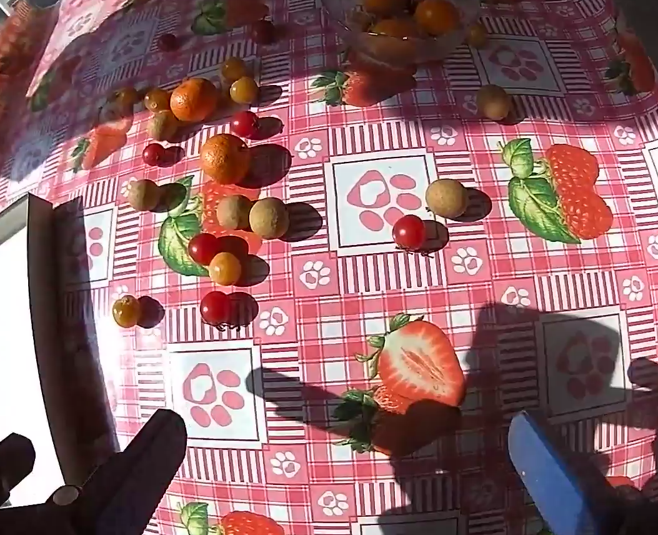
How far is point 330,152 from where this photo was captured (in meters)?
0.27

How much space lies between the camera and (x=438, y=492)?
206 mm

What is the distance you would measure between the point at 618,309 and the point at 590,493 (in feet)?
0.70

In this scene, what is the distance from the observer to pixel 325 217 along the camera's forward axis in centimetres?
25.7

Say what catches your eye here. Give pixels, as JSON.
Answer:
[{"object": "clear glass bowl", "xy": [343, 2]}]

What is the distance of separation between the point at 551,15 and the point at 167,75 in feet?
1.23

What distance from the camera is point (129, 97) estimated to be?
31.1 centimetres

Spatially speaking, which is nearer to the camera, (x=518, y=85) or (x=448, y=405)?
(x=448, y=405)

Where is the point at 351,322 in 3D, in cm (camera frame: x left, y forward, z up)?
(-1.4, 24.0, -3.5)

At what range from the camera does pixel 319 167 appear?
266 mm

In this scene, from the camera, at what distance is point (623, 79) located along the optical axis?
230 millimetres

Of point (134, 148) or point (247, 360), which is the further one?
point (134, 148)

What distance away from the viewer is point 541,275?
0.23 m

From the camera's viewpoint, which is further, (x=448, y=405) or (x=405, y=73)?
(x=405, y=73)

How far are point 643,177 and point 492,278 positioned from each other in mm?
161

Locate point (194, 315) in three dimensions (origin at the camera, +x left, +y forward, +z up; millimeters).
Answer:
(95, 258, -33)

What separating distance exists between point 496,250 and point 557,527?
19.5 centimetres

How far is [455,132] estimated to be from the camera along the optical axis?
0.847 feet
